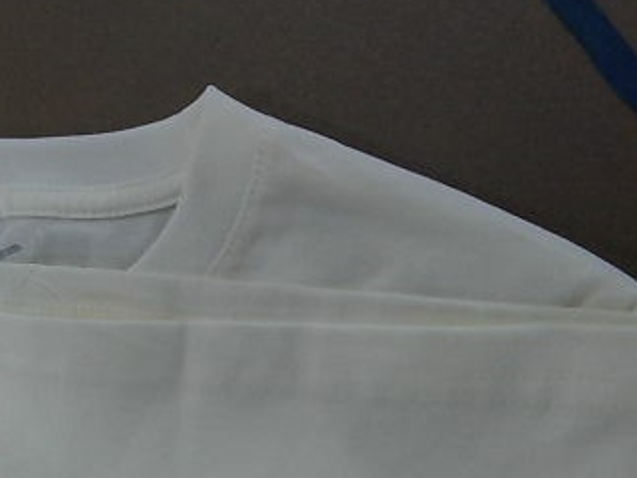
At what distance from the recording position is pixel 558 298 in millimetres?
244

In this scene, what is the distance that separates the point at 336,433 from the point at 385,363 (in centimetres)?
2.5

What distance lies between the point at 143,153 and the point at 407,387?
0.363ft

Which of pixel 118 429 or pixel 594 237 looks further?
pixel 118 429

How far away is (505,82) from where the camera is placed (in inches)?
10.25

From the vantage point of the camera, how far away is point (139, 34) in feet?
0.971

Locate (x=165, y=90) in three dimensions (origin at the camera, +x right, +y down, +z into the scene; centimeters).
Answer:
(-4.9, -4.7, 29.0)

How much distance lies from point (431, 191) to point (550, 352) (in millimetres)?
54

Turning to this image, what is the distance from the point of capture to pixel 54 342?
0.284 meters

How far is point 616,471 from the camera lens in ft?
0.765

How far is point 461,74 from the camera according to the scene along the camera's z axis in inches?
10.40

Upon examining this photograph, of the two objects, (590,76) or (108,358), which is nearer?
(590,76)

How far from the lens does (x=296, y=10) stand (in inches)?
11.09

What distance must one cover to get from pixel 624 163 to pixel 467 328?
5.9 cm

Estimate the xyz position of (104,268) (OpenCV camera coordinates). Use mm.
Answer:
(-67, 9, 284)

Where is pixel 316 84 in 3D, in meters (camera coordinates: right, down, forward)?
(-0.001, -0.046, 0.276)

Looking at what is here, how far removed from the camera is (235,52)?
285 millimetres

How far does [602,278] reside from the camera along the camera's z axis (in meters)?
0.241

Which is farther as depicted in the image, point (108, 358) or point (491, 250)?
point (108, 358)

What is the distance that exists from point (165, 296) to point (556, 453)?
12.0 centimetres

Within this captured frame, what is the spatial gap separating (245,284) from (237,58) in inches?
2.79
